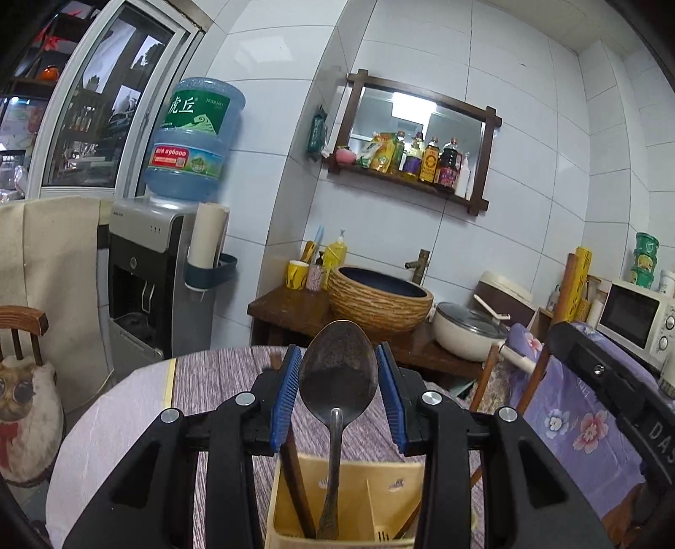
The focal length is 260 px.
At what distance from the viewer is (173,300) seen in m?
0.621

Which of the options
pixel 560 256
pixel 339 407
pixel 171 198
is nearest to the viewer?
pixel 339 407

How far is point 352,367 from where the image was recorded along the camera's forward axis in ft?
0.346

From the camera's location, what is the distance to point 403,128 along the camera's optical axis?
1016 mm

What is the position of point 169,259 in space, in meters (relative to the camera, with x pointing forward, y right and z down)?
(0.566, -0.437, -0.062)

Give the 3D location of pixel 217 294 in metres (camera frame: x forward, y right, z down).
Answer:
(0.861, -0.434, 0.038)

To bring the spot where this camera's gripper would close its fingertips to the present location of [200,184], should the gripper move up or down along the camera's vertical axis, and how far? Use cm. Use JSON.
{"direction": "up", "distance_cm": 32.5}

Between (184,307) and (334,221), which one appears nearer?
(184,307)

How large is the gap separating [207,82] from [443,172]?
35.95 inches

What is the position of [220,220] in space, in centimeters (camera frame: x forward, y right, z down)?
(60.4, -30.4, -16.2)

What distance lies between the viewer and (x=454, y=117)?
0.961 meters

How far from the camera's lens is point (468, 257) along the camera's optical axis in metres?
1.085

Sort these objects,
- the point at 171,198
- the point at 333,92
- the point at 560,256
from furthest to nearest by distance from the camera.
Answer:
1. the point at 560,256
2. the point at 333,92
3. the point at 171,198

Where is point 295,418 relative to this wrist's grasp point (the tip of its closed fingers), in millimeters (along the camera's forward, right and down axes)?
(242, -68, 181)

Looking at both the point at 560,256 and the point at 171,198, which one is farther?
the point at 560,256

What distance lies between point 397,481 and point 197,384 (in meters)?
0.351

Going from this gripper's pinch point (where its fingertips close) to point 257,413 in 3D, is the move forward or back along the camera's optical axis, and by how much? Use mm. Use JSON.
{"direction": "back", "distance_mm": 57}

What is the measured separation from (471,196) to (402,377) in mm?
1130

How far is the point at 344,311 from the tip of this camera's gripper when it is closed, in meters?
0.690

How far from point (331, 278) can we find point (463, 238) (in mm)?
656

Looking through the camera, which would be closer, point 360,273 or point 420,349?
point 420,349

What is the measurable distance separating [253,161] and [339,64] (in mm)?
607

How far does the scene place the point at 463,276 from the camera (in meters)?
1.103

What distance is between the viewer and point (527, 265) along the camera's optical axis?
3.411 ft

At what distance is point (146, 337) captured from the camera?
2.123 ft

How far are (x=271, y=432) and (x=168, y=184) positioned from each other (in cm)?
76.6

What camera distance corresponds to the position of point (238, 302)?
85.5cm
